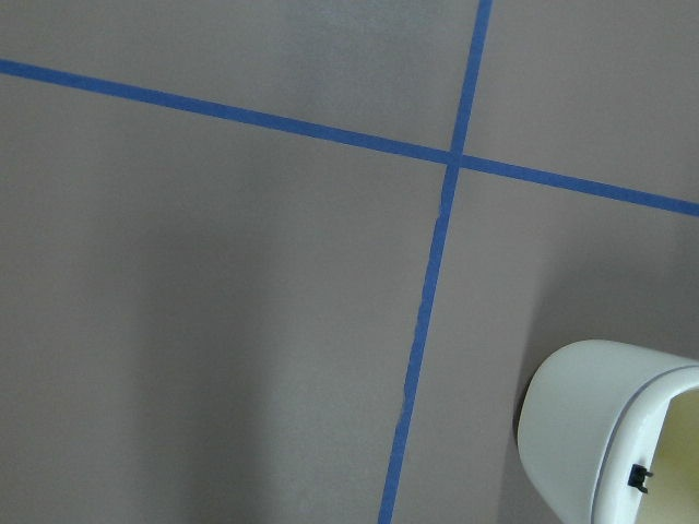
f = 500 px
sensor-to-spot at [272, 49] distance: 375 millimeters
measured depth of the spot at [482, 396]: 389 millimeters
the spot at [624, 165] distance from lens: 394 millimeters
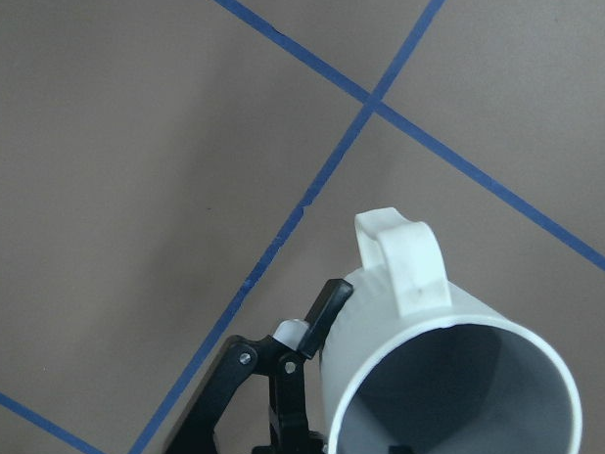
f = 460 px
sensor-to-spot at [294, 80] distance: 369 millimeters
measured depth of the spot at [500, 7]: 366 millimeters
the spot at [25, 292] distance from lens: 386 millimeters
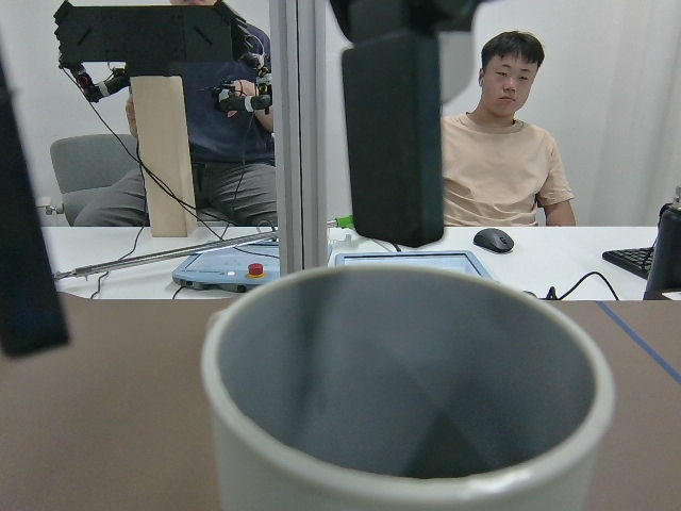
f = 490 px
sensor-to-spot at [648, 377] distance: 505 millimeters
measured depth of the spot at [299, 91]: 560 millimeters
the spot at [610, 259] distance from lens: 1103 millimeters
